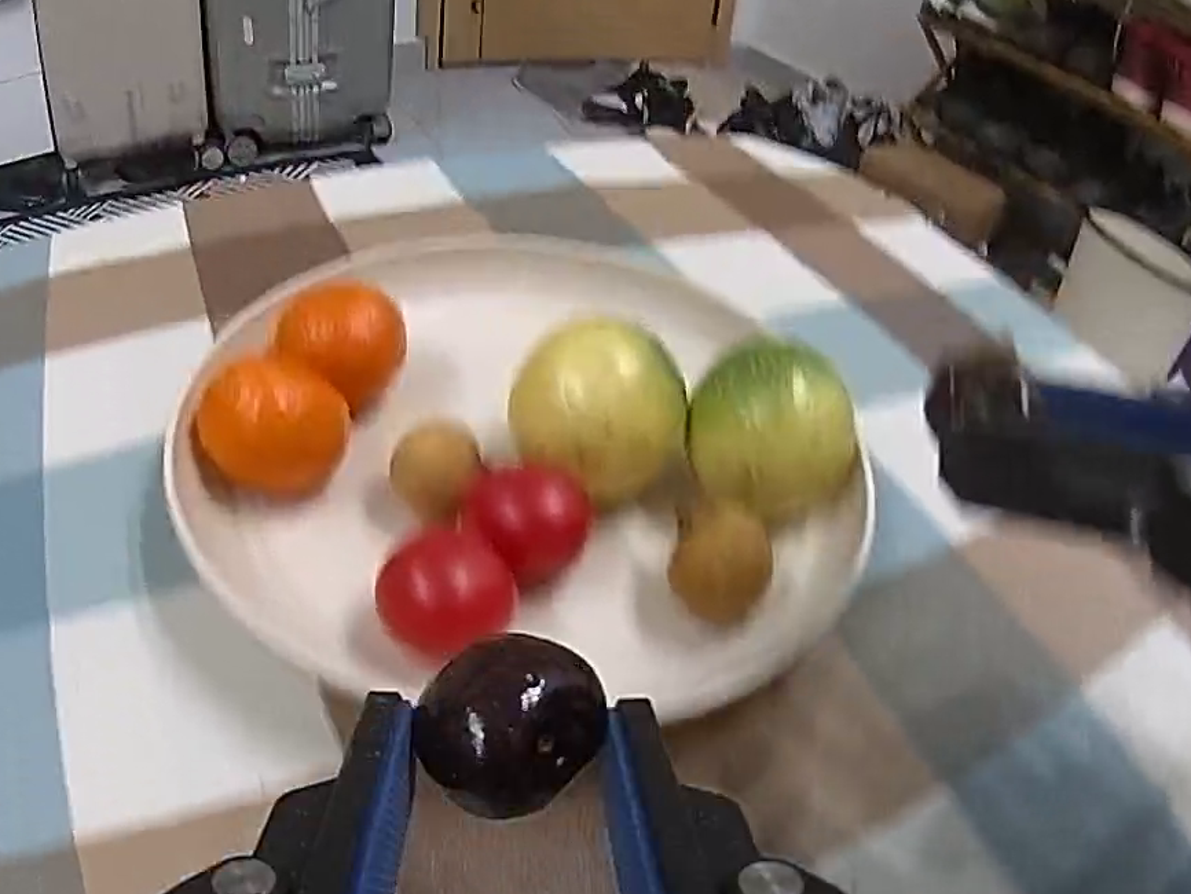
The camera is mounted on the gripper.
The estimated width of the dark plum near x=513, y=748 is 2.9 cm.
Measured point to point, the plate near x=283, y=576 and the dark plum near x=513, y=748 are 13.6 cm apart.
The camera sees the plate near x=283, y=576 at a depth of 23.7 cm.
